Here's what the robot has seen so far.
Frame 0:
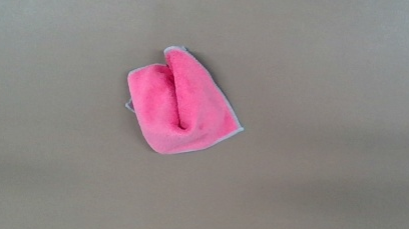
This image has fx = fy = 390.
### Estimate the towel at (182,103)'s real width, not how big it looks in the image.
About 4.7 inches.

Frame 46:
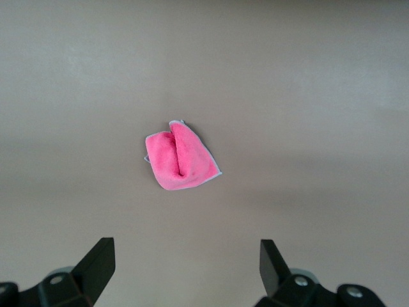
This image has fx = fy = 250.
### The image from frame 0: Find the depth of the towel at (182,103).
About 20.2 inches.

